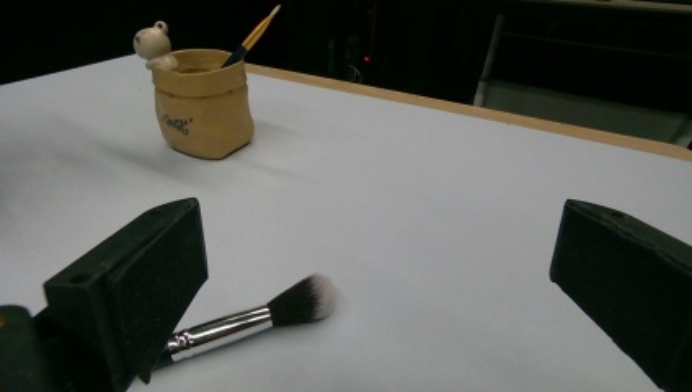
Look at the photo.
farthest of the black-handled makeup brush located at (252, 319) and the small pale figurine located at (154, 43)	small pale figurine
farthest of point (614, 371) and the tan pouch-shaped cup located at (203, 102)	tan pouch-shaped cup located at (203, 102)
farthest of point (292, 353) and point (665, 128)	point (665, 128)
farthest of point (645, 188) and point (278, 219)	point (645, 188)
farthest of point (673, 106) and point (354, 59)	point (354, 59)
